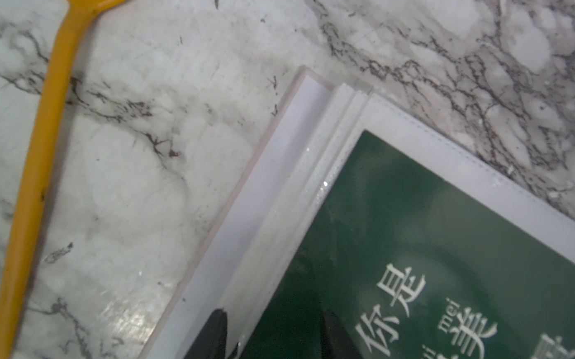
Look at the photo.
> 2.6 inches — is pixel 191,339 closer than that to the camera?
Nope.
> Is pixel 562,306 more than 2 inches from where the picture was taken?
Yep.
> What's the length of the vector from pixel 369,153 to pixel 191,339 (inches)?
Around 3.6 inches.
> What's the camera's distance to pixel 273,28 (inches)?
Around 4.4 inches.
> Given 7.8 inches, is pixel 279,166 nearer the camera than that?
Yep.
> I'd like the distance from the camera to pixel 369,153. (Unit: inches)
Around 4.2 inches.
